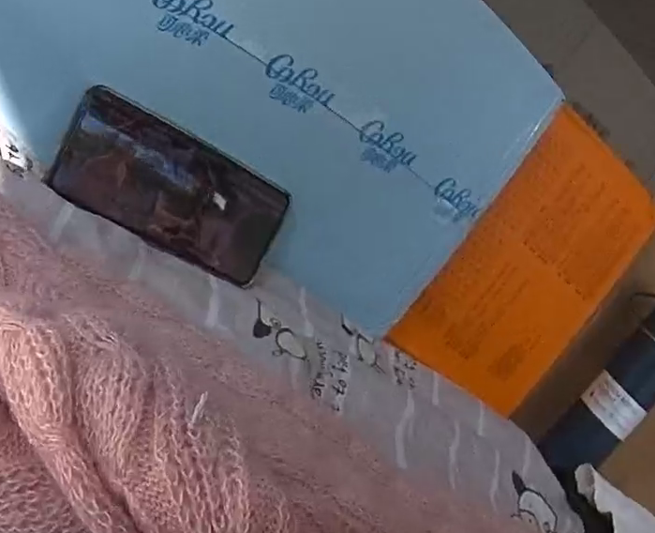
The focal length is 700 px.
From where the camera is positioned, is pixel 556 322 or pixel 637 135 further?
pixel 637 135

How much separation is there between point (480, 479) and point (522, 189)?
30.3cm

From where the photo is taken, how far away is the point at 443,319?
0.659 m

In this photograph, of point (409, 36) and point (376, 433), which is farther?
point (409, 36)

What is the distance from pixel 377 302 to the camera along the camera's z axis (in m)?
0.571

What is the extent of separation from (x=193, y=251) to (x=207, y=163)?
0.057m

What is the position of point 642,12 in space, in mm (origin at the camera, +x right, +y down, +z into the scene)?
(1984, -1586, 3801)

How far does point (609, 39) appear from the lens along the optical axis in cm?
442.4

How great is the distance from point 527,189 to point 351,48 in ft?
0.830

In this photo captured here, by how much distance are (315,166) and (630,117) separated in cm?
487.3

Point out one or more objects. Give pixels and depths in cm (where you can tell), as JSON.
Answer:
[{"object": "pink knitted sweater", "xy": [90, 396]}, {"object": "cartoon-print sheet", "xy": [315, 347]}, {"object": "phone", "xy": [167, 185], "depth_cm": 42.4}]

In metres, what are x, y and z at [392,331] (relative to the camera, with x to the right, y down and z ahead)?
(0.061, 0.059, 0.655)

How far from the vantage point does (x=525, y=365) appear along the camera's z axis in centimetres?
68.6

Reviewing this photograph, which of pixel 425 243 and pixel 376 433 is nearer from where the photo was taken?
pixel 376 433

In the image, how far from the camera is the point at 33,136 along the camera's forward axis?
1.285 ft

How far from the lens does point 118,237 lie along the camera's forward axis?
1.154 feet

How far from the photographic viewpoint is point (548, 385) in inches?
27.60

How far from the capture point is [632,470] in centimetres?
75.8
